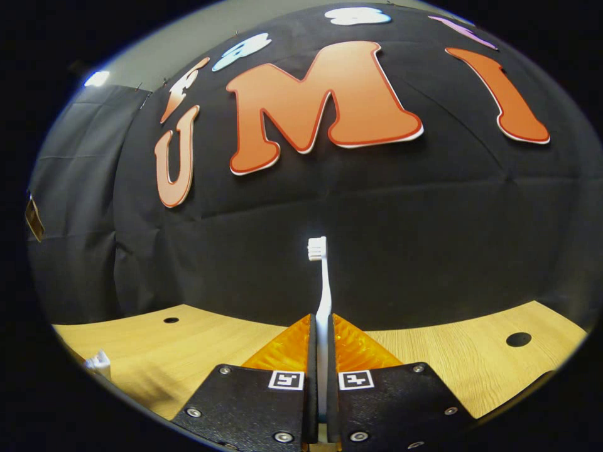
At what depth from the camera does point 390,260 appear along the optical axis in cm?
29.1

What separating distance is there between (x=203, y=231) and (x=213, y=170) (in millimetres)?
172

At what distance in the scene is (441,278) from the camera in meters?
0.258

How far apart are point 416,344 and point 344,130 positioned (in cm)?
41.5

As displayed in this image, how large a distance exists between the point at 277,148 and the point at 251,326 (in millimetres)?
454

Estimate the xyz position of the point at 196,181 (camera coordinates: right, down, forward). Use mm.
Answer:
(-260, -124, 441)

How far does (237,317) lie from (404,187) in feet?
1.738

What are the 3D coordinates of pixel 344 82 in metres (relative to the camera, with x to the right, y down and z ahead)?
(0.065, -0.276, 0.252)

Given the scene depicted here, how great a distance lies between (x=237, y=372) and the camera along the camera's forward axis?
2.43 inches

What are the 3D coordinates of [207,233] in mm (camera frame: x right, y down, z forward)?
(-229, 20, 455)

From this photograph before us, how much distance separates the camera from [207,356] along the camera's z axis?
0.282 meters

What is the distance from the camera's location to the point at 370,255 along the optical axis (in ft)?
0.995

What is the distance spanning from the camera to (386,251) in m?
0.291

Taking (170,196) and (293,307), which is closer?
(293,307)

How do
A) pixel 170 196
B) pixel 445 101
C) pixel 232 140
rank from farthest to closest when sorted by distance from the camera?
pixel 170 196 → pixel 232 140 → pixel 445 101

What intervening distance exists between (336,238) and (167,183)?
1.757 ft

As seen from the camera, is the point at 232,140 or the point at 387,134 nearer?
the point at 387,134

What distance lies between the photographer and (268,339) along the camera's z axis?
1.182ft

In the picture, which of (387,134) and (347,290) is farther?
(347,290)

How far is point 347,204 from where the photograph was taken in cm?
30.4

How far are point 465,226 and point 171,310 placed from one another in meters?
0.846

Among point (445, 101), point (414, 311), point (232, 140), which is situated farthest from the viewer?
point (232, 140)

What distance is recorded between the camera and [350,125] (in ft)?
0.883
